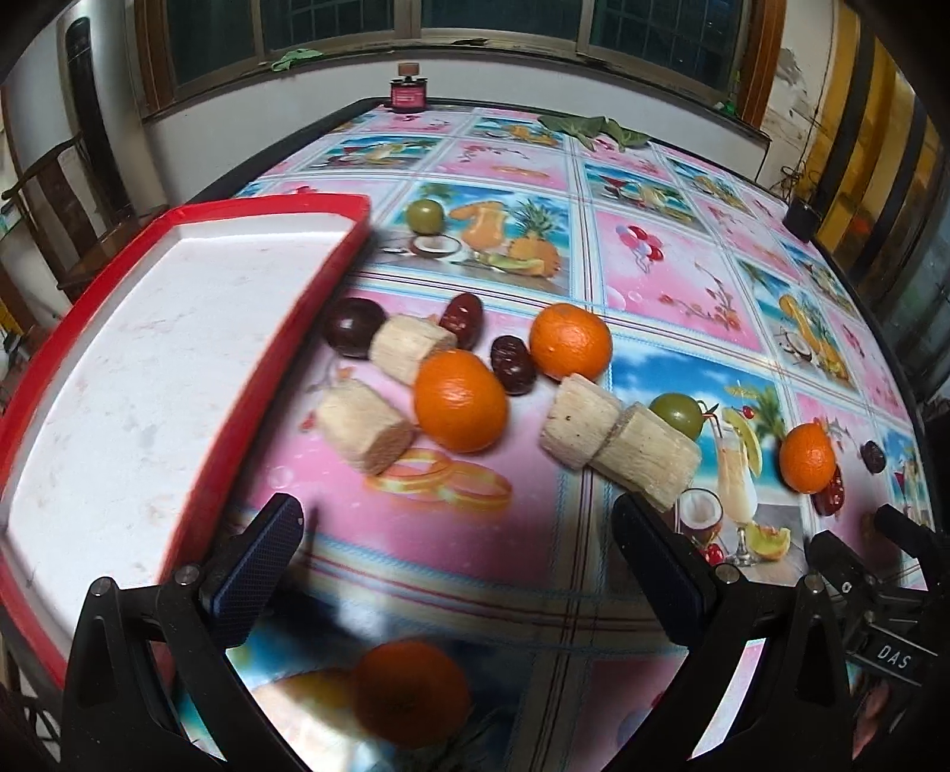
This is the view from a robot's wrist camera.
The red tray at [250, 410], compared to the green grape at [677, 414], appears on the left side in the image.
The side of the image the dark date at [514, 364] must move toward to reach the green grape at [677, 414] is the right.
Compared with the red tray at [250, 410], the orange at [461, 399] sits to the right in the photo.
